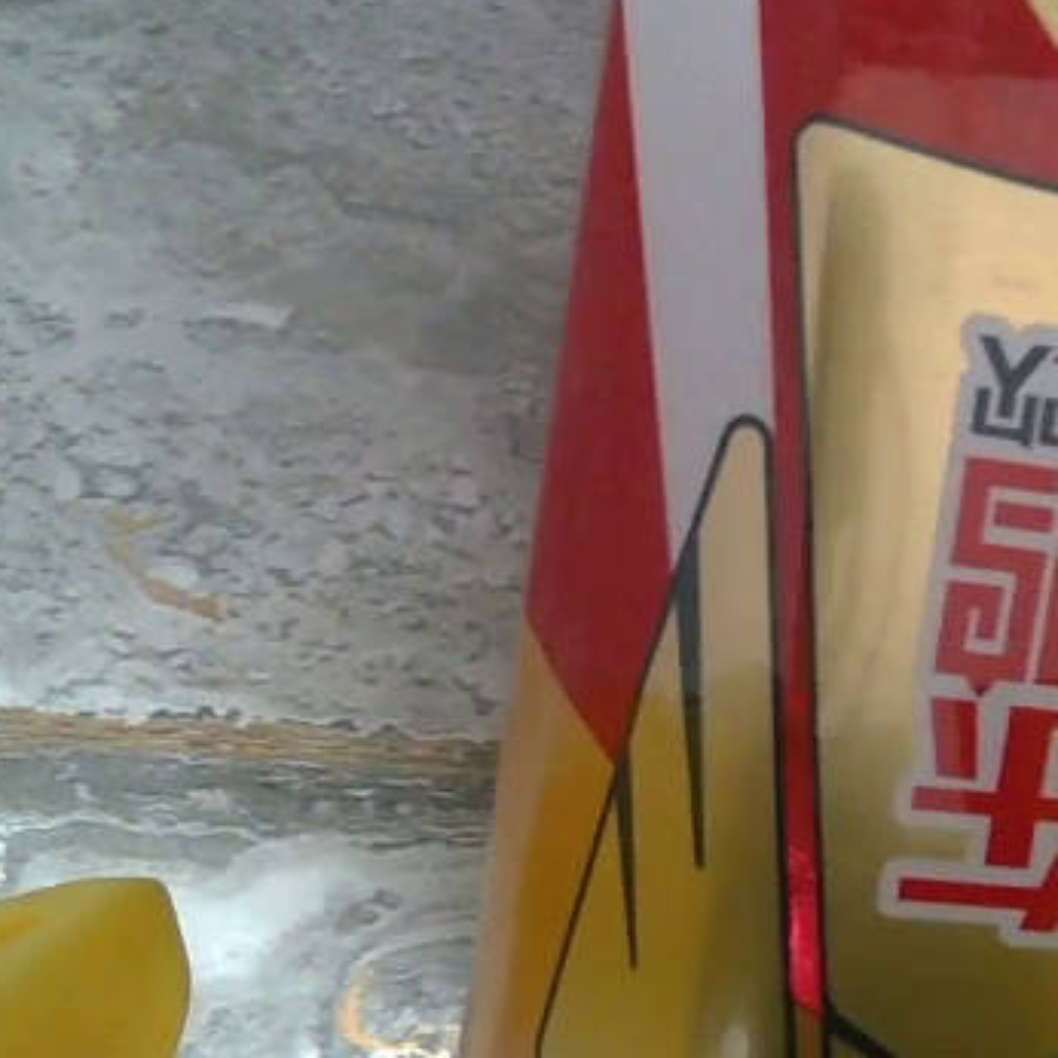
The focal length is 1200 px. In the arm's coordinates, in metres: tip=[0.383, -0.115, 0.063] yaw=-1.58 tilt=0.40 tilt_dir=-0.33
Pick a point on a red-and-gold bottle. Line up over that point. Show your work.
Red-and-gold bottle: at (998, 527)
Going straight down, the gripper lands at: (722, 948)
Gap right in the picture ≈ 0.014 m
Gap up in the picture ≈ 0.034 m
Picture right, in the arm's axes = (cos(yaw), sin(yaw)) = (cos(-1.58), sin(-1.58)) = (-0.009, -1.000)
Picture up, in the arm's axes = (-sin(yaw), cos(yaw)) = (1.000, -0.009)
Move = gap right · picture right + gap up · picture up = 0.014 · (-0.009, -1.000) + 0.034 · (1.000, -0.009) = (0.034, -0.014) m
Target = tip + move = (0.383, -0.115) + (0.034, -0.014) = (0.417, -0.129) m
Distance to move = √(0.034² + (-0.014)²) = 0.037 m
Already lined up (within 0.02 m)? 0.037 ≥ 0.02, so no
